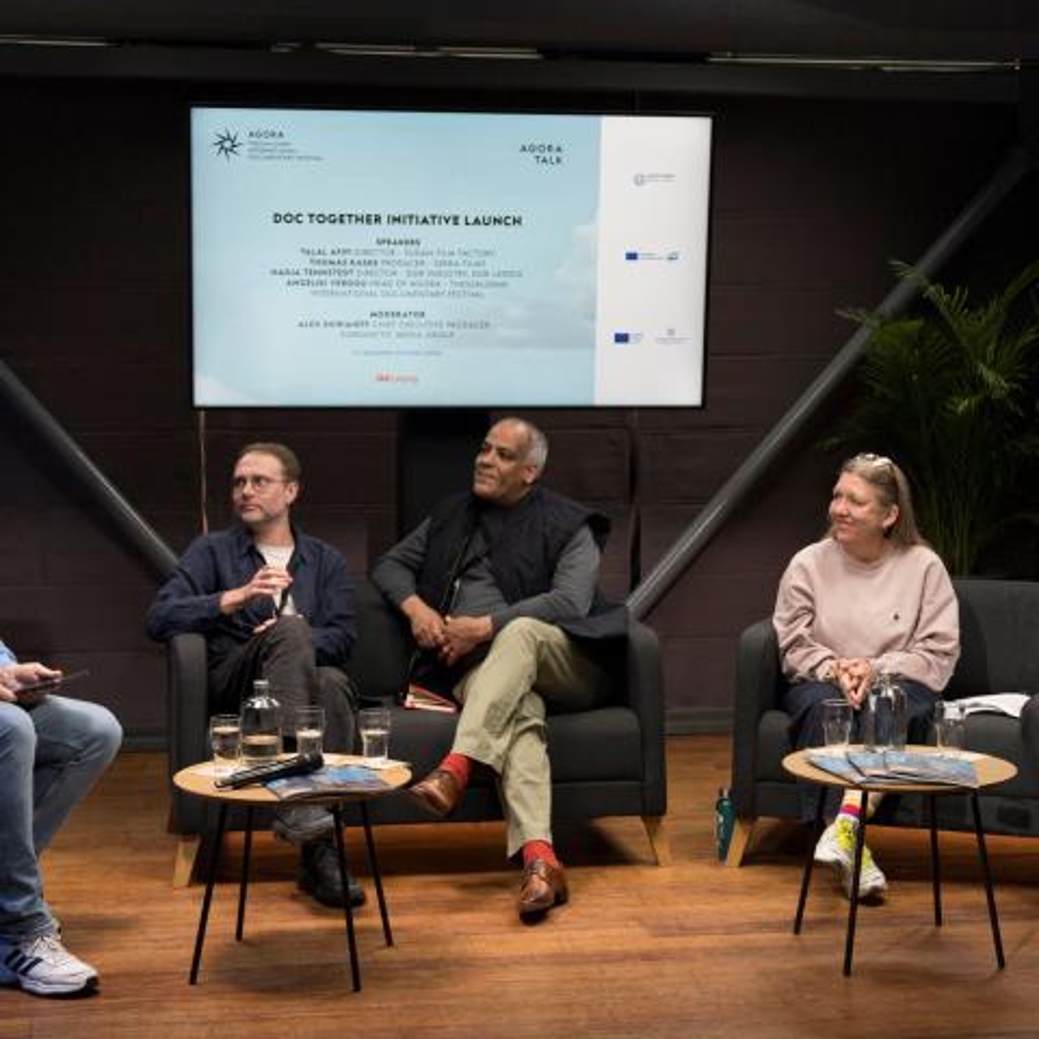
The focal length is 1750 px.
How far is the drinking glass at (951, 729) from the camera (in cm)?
421.5
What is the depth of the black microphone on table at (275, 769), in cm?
377.1
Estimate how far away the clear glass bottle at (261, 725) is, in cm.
387.9
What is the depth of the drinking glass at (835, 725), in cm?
417.6
